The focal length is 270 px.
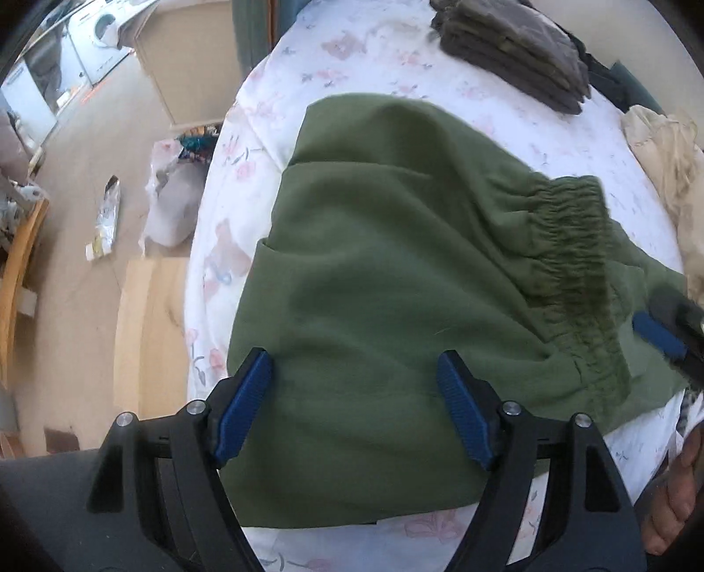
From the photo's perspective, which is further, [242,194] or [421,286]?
[242,194]

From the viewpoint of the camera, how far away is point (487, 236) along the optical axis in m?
0.134

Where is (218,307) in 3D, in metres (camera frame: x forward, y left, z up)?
(0.154, 0.084, -0.015)

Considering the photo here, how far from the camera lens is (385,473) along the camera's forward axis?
8.7 centimetres

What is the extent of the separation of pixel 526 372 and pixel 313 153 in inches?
6.40

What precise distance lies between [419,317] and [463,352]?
0.026 metres

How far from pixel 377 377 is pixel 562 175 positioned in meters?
0.365

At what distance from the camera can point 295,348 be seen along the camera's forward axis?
4.04 inches

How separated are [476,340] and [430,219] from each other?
0.059m

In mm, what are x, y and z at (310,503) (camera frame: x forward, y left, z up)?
(82, 17, -89)

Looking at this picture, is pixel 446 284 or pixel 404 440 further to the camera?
pixel 446 284

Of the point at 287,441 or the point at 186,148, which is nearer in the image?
the point at 287,441

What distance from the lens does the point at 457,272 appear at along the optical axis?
0.394 ft

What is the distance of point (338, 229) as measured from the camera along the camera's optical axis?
0.116m

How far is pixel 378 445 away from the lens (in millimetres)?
90

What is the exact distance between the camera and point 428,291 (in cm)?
11.2

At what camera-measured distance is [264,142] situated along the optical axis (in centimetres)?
19.4

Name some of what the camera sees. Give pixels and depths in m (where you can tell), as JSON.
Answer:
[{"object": "gathered elastic waistband", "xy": [572, 263]}, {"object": "olive-green pants", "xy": [374, 308], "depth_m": 0.109}]
